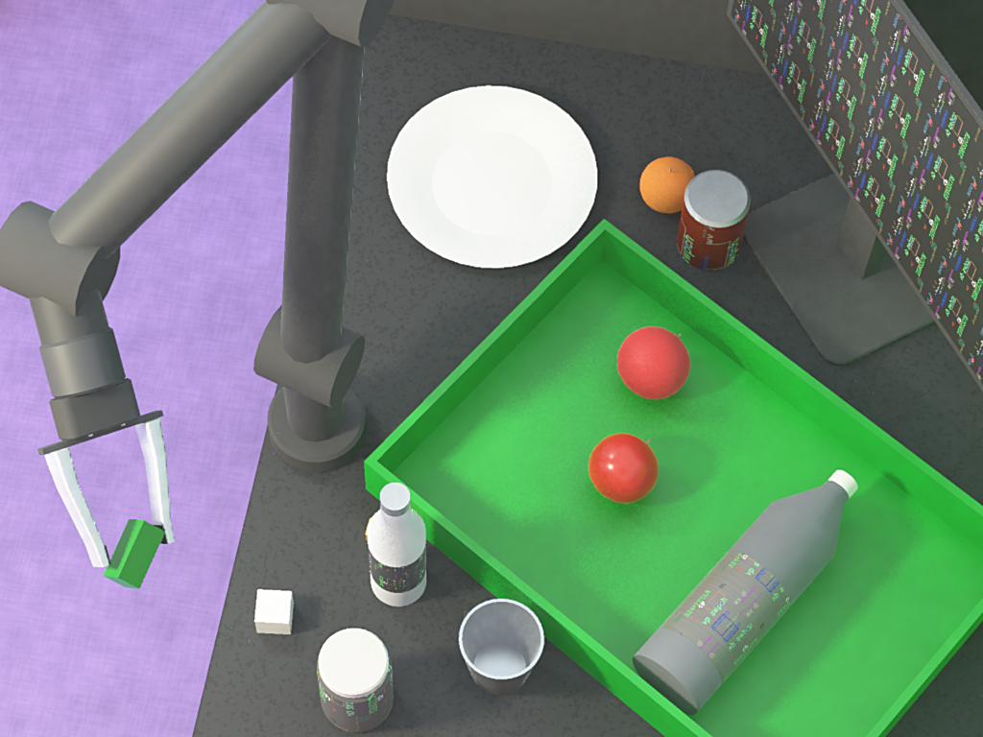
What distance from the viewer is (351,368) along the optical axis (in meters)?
2.616

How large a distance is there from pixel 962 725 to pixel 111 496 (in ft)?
4.392

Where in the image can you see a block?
(133, 554)

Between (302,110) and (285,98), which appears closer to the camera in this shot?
(302,110)

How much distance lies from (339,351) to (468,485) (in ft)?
0.873

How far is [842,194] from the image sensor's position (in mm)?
2913

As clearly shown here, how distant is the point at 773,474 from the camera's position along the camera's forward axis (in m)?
2.763

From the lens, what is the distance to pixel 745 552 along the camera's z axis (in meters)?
2.635

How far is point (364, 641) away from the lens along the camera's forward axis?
254.3 centimetres

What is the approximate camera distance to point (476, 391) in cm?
280.1

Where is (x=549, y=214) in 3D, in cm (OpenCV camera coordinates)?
(6.7, -17.8, 289.8)

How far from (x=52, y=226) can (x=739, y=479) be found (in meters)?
0.881

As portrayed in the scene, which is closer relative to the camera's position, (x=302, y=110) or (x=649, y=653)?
(x=302, y=110)

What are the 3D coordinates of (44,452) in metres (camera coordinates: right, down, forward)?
(-0.403, 0.076, 2.255)

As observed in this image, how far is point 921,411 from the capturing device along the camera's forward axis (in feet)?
9.197

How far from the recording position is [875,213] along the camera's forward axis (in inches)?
107.10

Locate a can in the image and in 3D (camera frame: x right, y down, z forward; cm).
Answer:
[713,220], at (24.7, -16.5, 278.0)

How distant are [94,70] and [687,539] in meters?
1.480

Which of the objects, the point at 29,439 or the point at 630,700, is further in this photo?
the point at 29,439
